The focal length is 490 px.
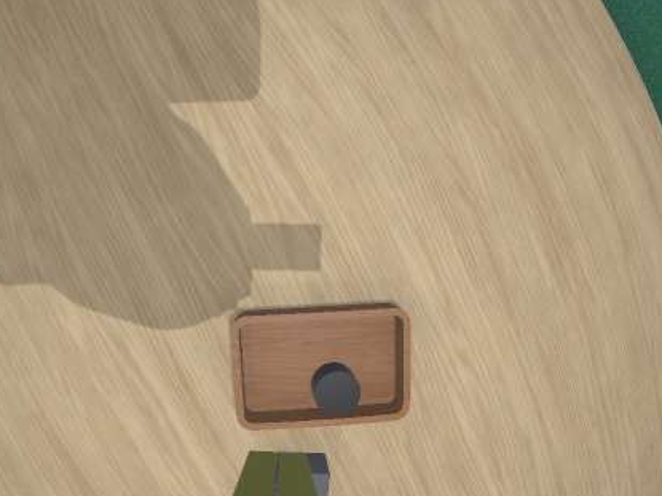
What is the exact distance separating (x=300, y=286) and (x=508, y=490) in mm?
293

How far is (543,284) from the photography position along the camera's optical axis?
0.422m

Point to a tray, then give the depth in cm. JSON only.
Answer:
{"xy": [311, 346], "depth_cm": 39.4}

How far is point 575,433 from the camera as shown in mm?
432

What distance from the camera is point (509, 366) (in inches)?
16.53

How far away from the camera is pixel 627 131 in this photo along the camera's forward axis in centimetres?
43.3

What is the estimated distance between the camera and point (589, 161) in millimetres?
427

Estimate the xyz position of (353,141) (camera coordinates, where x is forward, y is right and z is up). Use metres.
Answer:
(0.398, 0.020, 0.088)

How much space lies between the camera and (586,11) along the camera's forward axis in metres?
0.427

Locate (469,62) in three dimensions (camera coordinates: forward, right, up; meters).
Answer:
(0.410, 0.128, 0.167)

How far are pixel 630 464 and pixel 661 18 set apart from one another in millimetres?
463

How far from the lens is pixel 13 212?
1.190ft

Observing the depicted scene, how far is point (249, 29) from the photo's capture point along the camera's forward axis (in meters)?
0.386

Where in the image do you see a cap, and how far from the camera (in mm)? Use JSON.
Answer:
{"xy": [335, 389], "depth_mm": 368}
